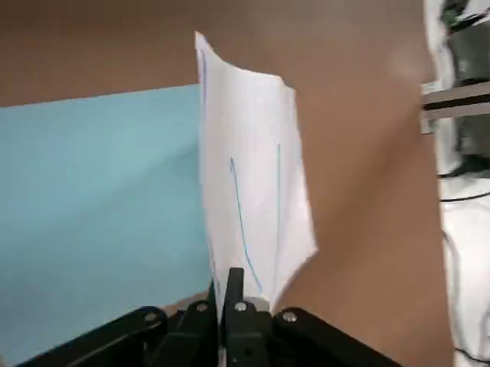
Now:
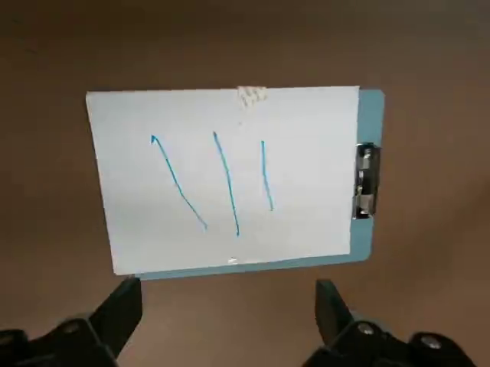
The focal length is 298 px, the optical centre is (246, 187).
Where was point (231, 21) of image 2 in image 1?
[73, 14]
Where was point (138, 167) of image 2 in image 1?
out of view
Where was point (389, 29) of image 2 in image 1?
[252, 17]
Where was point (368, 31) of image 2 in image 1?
[233, 20]
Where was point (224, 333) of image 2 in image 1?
out of view
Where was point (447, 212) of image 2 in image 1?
[351, 189]
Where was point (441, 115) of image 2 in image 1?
[321, 95]
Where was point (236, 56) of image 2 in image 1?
[89, 56]
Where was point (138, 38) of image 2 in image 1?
out of view
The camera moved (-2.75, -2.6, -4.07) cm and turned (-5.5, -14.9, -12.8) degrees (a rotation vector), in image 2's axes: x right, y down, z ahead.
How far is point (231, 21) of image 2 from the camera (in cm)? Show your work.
Same point in image 1: (73, 14)
Lens distortion: small
Corrected for the turn = (73, 14) rotated by (5.5, 14.9, 12.8) degrees = (199, -33)
Parallax in y = -33 − 21 = -54 px
Pixels from centre = -33 − 187 = -220 px
Depth = (focal length × move down − pixels from centre × move ahead) / parallax = (298 × (-2.6) − (-220) × (-4.07)) / (-54) = (-774.8 − 895.4) / (-54) = -1670.2 / (-54) = 30.9 cm
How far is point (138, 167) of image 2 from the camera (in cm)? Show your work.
Same point in image 1: out of view, so can't triangulate
Depth by eye ≈ 33.2 cm
